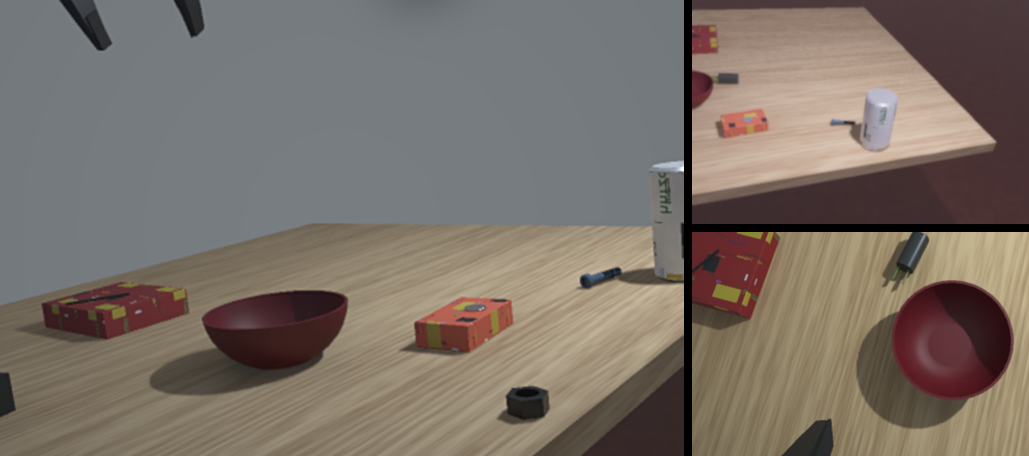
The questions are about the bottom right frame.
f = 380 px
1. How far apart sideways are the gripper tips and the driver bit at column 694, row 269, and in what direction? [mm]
266 mm to the left.
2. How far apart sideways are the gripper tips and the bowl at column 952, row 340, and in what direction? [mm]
42 mm to the right.
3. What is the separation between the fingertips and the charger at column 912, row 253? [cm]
32.8 cm.
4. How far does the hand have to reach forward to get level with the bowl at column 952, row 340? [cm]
29.4 cm.
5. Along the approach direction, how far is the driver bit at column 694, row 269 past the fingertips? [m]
0.314 m.
